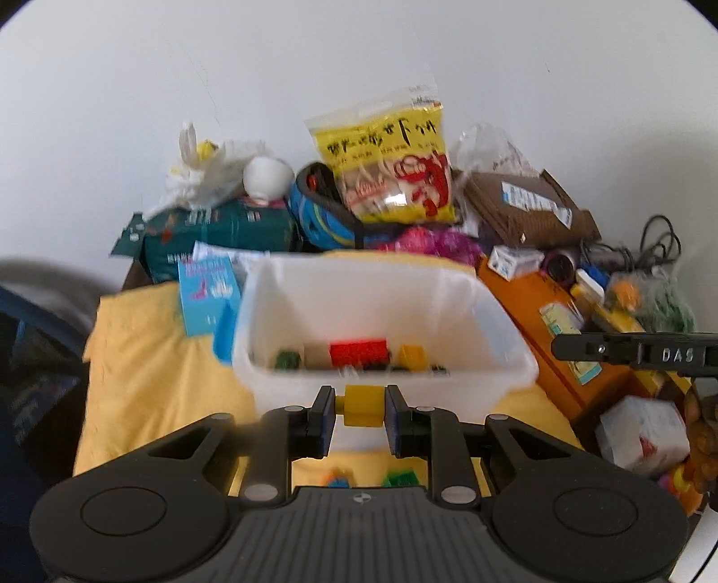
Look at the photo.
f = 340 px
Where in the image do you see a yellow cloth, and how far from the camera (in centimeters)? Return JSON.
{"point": [153, 368], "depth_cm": 34.1}
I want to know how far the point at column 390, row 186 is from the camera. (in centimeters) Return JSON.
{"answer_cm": 57.0}
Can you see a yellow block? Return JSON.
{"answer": true}
